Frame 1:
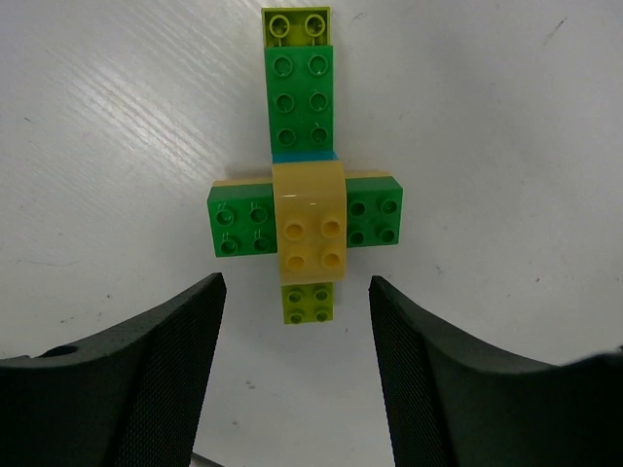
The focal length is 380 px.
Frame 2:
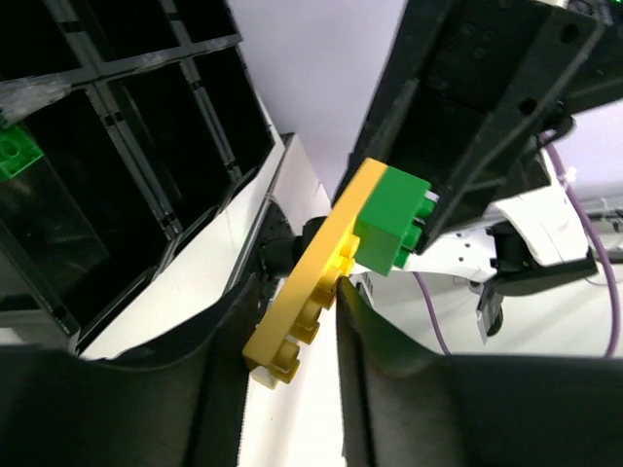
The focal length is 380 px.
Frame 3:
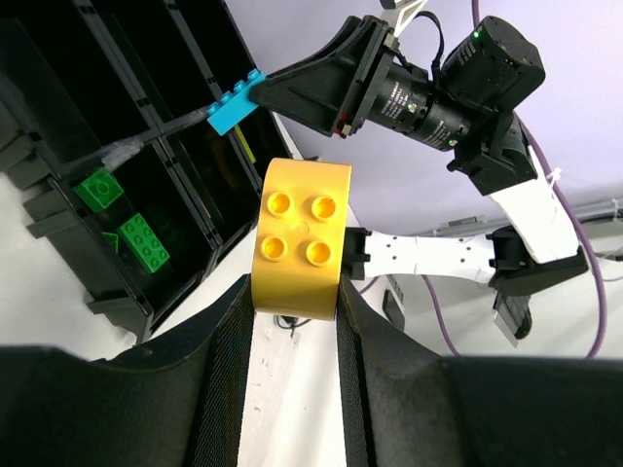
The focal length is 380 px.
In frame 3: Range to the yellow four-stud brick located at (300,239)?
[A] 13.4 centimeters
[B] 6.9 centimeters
A
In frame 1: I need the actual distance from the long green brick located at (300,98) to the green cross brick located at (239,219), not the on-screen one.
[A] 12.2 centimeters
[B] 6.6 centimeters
B
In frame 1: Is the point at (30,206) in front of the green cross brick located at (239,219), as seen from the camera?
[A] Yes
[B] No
B
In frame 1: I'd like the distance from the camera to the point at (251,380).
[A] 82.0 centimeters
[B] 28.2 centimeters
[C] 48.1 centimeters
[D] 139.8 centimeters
B
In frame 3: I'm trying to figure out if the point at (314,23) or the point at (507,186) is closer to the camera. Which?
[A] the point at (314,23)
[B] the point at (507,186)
B
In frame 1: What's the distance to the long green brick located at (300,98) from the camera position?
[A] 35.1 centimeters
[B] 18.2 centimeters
B
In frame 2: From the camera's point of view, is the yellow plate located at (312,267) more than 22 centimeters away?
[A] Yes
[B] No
B
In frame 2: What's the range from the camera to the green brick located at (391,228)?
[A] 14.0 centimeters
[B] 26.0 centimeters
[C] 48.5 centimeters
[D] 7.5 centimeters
A
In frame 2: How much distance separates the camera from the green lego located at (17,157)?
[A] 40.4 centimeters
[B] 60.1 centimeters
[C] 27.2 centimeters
C
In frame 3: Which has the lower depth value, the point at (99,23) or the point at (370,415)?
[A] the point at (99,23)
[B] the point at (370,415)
B
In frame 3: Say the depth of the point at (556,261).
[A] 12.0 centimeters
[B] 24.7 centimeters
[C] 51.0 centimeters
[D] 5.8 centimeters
C
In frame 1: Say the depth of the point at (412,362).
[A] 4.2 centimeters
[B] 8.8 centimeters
B
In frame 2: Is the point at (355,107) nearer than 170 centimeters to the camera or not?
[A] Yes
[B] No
A
